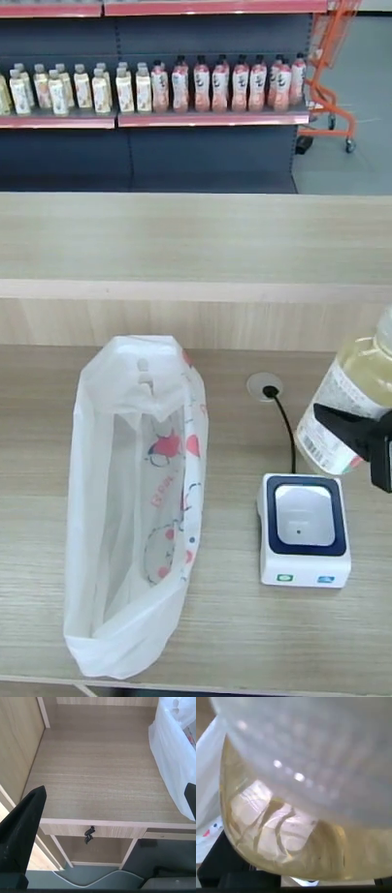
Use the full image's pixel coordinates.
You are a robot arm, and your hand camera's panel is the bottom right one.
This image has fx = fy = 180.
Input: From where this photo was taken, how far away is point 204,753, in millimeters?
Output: 348 mm.
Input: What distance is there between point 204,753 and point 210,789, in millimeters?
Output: 87 mm.
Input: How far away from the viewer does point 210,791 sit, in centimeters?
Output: 40 cm.
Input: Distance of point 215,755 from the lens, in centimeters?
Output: 38 cm.
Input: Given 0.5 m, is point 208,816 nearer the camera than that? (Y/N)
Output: Y.
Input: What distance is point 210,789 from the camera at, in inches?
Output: 16 in.
